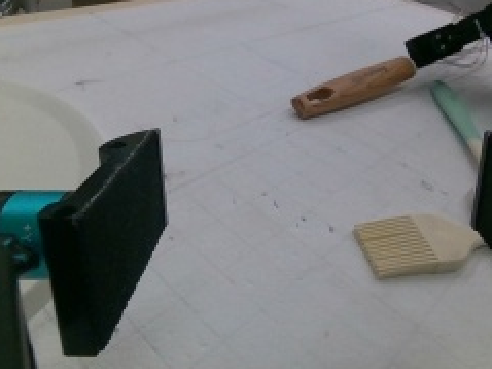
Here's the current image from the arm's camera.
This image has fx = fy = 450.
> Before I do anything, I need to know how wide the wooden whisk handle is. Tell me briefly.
0.024 meters wide.
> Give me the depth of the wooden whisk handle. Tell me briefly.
About 0.325 meters from the camera.
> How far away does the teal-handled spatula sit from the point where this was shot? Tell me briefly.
Around 0.326 meters.
